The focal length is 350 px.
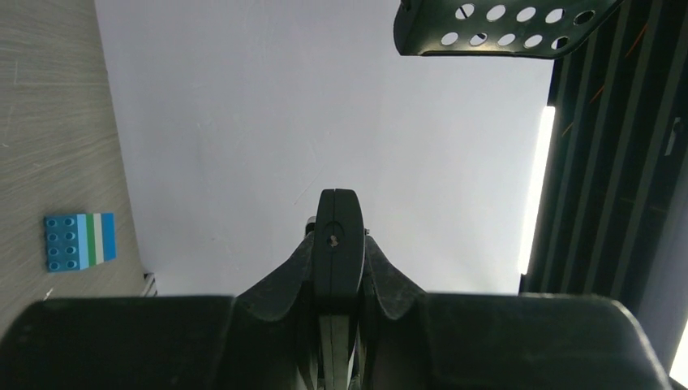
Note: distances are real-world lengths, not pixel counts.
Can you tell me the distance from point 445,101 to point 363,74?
0.195m

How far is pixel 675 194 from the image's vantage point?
160.7cm

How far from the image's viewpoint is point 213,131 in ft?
2.177

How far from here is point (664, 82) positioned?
1.682 metres

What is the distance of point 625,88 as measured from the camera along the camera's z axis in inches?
71.47

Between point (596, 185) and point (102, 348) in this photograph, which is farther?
point (596, 185)

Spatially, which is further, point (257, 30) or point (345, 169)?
point (345, 169)

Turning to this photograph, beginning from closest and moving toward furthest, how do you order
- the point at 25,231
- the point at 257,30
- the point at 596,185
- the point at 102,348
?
the point at 102,348, the point at 25,231, the point at 257,30, the point at 596,185

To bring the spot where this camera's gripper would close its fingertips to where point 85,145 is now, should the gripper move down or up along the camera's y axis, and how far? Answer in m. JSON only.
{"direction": "up", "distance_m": 0.090}

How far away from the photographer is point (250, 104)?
66.7 cm

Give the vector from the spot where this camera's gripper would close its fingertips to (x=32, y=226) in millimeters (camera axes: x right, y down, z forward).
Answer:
(-328, 14, 220)

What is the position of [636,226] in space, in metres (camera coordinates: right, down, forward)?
(1.482, 0.154, 1.757)

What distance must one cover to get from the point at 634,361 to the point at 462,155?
833mm

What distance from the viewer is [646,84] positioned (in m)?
1.691

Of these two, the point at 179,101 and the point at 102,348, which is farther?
the point at 179,101

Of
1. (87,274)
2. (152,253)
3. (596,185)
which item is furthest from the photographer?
(596,185)

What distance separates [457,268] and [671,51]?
5.548 ft

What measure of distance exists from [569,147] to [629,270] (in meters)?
0.765

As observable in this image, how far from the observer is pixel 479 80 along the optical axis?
76.9 centimetres

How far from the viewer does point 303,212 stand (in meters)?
0.764

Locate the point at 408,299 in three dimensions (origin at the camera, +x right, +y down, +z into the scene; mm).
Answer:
(14, 23, 77)

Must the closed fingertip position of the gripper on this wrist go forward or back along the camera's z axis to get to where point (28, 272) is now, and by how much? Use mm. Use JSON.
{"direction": "forward", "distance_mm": 209}

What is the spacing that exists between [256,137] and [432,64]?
39.4 cm

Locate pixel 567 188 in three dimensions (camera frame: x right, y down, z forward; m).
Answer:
(1.391, -0.043, 2.167)

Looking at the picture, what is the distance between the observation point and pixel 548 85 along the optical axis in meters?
0.816

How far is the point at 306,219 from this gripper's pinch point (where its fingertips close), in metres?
0.628

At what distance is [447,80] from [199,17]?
1.639 ft
